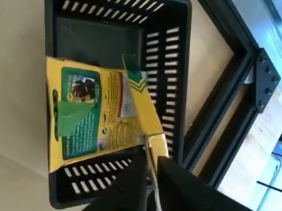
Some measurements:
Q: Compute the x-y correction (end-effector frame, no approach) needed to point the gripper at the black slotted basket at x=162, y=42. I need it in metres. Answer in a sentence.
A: Depth aside, aligning with the black slotted basket at x=162, y=42 needs a move of 0.016 meters to the right and 0.053 meters up.
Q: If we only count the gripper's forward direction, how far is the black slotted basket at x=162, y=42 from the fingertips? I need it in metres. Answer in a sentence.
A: The black slotted basket at x=162, y=42 lies ahead of the gripper tips, along the gripper axis, by 0.124 meters.
